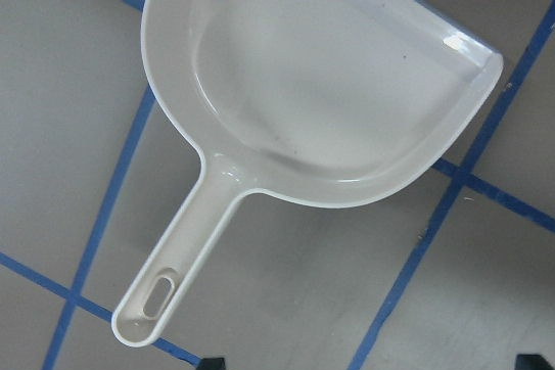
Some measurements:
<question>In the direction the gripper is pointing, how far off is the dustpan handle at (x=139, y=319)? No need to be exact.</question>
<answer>5 in</answer>
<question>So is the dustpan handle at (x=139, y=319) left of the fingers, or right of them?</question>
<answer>Left</answer>
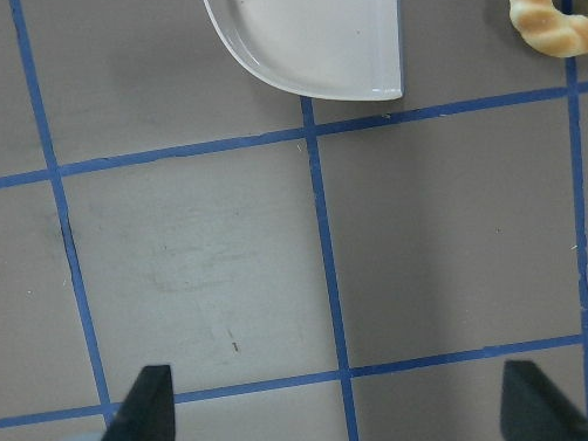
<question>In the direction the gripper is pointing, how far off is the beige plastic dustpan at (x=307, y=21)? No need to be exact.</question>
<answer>14 in</answer>
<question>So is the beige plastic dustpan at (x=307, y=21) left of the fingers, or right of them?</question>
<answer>Left</answer>
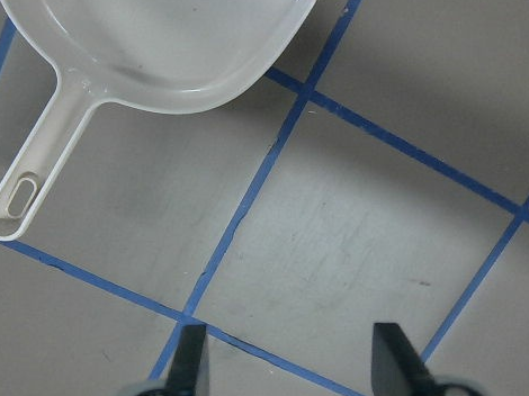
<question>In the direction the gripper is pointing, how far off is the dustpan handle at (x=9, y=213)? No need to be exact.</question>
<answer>9 in</answer>
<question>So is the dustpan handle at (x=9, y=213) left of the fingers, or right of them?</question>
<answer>Left</answer>
